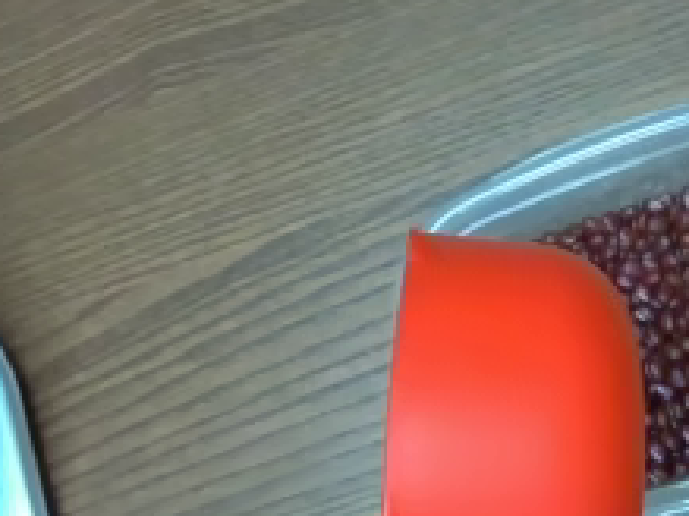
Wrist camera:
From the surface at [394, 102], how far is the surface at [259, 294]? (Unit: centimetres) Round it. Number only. 9
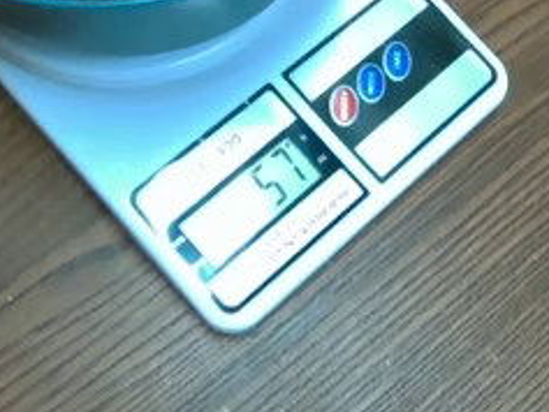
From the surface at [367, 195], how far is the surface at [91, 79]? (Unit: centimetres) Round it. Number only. 11
